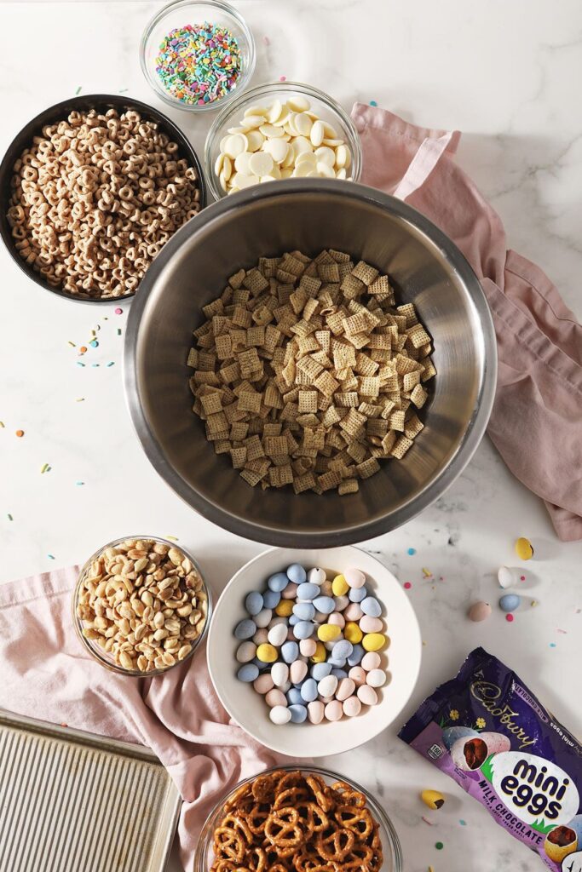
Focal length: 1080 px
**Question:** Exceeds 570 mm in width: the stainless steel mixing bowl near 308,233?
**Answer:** No.

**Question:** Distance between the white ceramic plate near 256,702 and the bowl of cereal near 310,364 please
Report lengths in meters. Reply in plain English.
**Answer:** From the white ceramic plate near 256,702 to the bowl of cereal near 310,364 it is 0.309 m.

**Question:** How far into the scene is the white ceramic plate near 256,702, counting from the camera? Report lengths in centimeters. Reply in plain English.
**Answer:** The white ceramic plate near 256,702 sits 95.4 cm from the camera.

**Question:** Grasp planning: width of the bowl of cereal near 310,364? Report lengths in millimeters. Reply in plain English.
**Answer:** Edge to edge, the bowl of cereal near 310,364 spans 300 mm.

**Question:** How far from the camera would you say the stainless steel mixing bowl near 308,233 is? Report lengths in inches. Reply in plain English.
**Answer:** The depth of the stainless steel mixing bowl near 308,233 is 34.7 in.

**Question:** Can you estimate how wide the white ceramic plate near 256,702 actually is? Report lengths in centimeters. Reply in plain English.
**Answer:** Side to side, the width of the white ceramic plate near 256,702 is about 18.2 cm.

